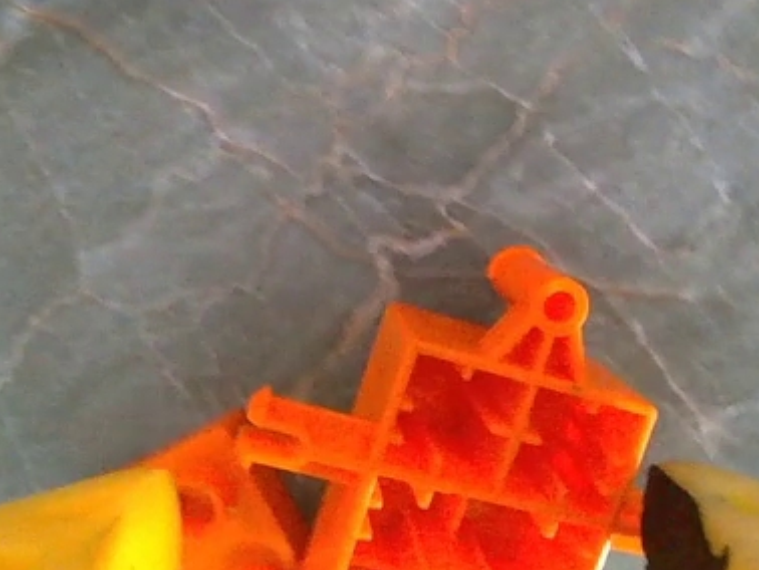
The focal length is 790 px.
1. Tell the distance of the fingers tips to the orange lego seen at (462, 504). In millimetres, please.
9
